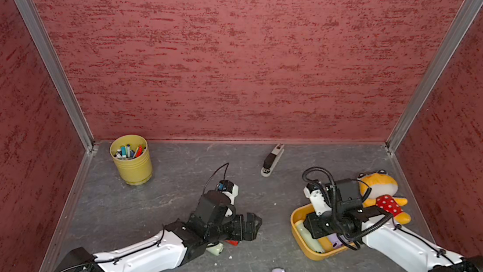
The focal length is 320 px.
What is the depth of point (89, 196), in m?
1.075
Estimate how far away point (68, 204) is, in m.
1.109
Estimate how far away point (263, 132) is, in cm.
123.0
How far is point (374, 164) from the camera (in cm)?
118.2
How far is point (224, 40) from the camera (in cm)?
93.6
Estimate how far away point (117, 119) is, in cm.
118.9
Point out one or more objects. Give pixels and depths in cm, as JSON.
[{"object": "yellow pen cup", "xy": [131, 154], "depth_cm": 106.5}, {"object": "black beige stapler", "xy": [271, 160], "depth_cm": 112.1}]
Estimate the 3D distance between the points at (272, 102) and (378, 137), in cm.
46.8
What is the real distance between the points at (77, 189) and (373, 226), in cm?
98.3
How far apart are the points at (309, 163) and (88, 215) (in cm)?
78.7
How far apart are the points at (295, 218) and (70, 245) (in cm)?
69.3
